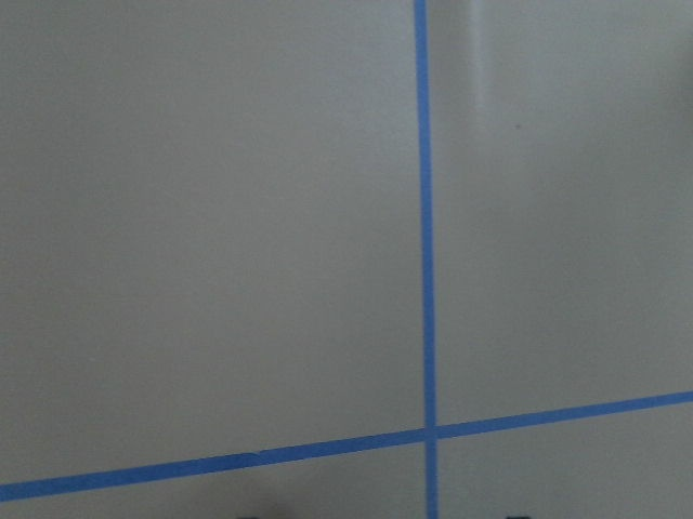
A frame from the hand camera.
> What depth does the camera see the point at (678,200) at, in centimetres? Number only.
48.8
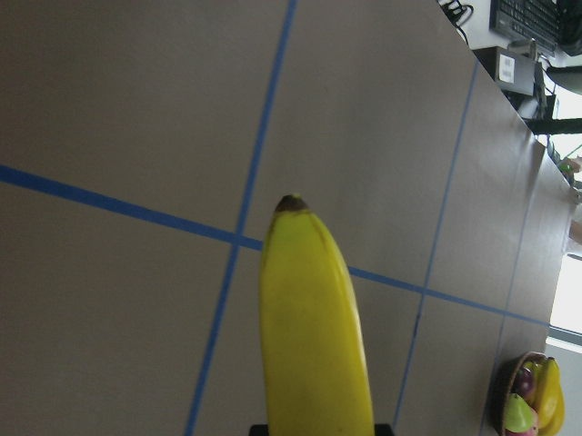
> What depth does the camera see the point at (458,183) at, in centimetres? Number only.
72.2
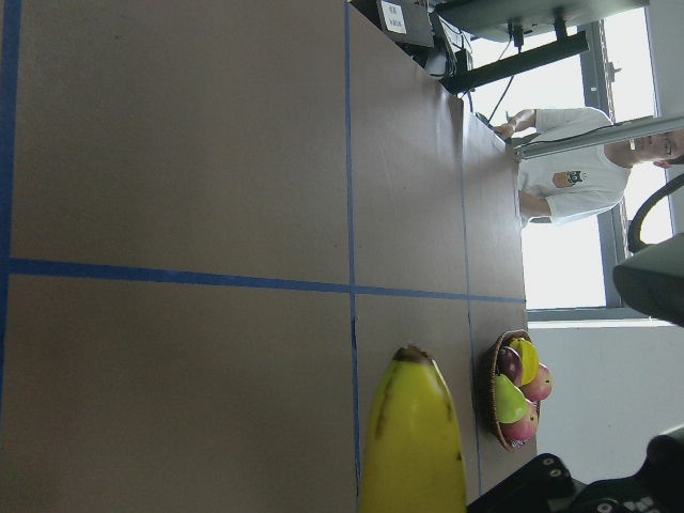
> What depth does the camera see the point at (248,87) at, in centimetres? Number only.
50.6
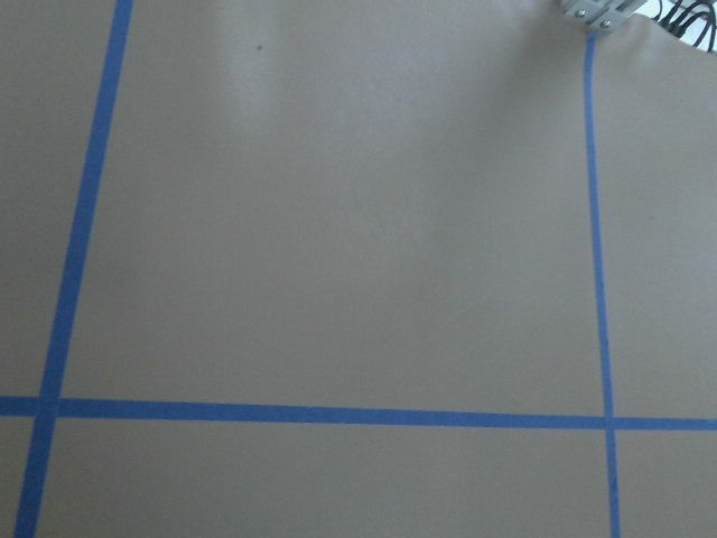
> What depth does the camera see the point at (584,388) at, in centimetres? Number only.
41.8
